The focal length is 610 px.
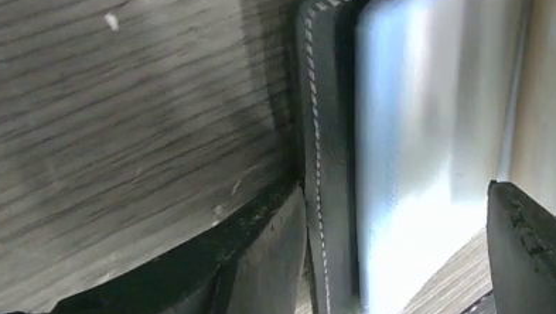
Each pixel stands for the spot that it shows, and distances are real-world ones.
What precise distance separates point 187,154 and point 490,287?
175 mm

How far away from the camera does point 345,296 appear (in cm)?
17.0

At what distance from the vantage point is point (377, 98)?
0.425ft

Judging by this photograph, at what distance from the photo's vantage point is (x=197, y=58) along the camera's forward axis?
0.395 ft

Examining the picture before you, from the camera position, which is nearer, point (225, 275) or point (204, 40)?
point (225, 275)

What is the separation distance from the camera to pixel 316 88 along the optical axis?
128 millimetres

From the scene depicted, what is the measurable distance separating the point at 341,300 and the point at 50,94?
95 mm

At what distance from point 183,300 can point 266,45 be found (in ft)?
0.21

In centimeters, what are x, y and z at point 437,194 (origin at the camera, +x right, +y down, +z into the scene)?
(4.2, 1.0, 15.6)

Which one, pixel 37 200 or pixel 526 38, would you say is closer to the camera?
pixel 37 200

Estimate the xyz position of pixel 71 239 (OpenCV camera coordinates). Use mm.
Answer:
(-38, 15, 128)

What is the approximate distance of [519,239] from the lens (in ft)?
0.33

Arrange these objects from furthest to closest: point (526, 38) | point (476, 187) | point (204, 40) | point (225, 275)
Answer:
point (476, 187) > point (526, 38) > point (204, 40) > point (225, 275)

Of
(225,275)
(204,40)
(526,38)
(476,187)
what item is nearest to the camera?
(225,275)

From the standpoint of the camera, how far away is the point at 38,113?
111 millimetres

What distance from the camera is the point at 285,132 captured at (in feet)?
0.47

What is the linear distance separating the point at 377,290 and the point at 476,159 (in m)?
0.04

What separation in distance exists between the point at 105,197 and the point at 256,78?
0.04 metres

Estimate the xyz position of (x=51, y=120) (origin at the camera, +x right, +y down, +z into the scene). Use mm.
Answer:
(-37, -6, 113)

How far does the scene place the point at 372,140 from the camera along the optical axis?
0.14 metres

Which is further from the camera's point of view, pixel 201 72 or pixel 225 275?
pixel 201 72

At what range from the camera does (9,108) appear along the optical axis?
10.8 centimetres

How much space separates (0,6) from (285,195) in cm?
6.3
